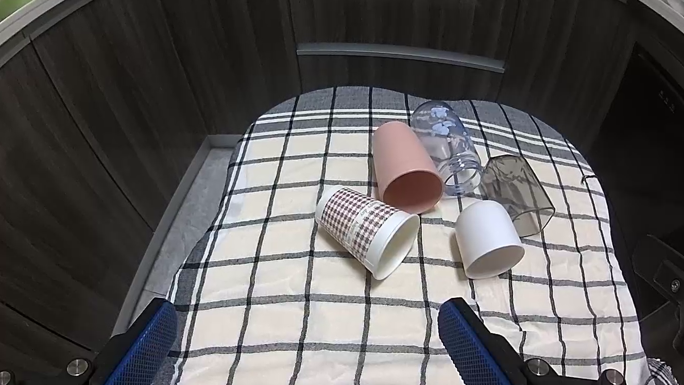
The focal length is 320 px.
- Is the measured width of the paper cup at pixel (x=372, y=229) above 4 centimeters?
[a] No [b] Yes
- [b]
- camera frame: the location of the paper cup at pixel (x=372, y=229) relative to the pink cup at pixel (x=418, y=187), as left/right, up/down, forward/back distances?
[a] 7.5 centimeters left / 4.5 centimeters up / 7.9 centimeters back [b] 7.5 centimeters right / 4.5 centimeters down / 7.9 centimeters back [c] 7.5 centimeters right / 4.5 centimeters up / 7.9 centimeters back [d] 7.5 centimeters left / 4.5 centimeters down / 7.9 centimeters back
- [d]
